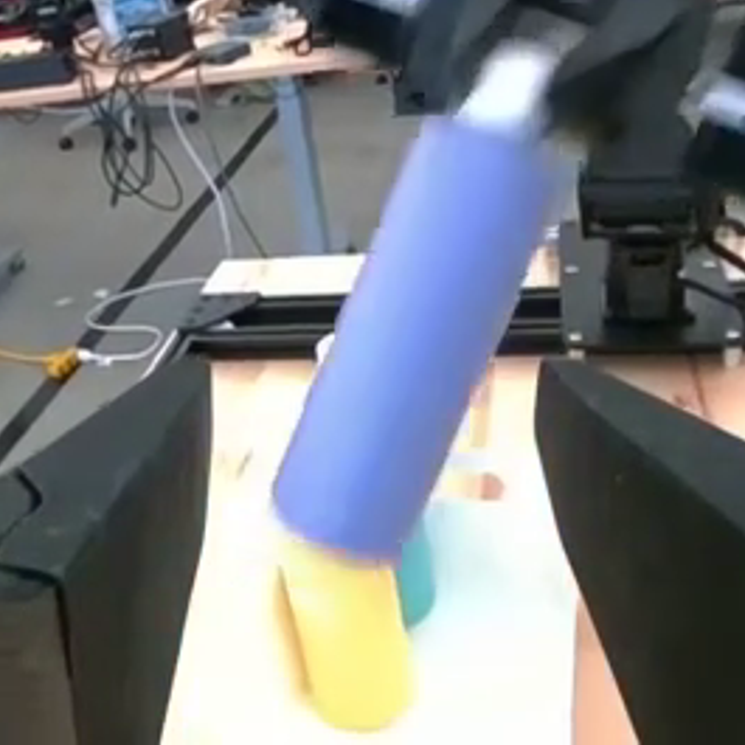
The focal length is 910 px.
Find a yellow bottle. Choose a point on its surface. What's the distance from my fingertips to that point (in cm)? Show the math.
Where the fingertips would meet: pixel (381, 406), depth ≈ 11.0 cm
Yellow bottle: pixel (350, 631), depth ≈ 40.1 cm
Forward = object depth - fingertip depth = 40.1 - 11.0 = 29.1 cm
Right of the fingertips ≈ 1.3 cm
Down from the fingertips ≈ 15.0 cm
Total distance = sqrt(forward^2 + right^2 + down^2) = sqrt(29.1^2 + 1.3^2 + 15.0^2) = 32.8 cm
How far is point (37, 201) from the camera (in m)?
3.805
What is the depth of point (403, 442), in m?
0.274
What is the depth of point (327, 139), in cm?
375.5
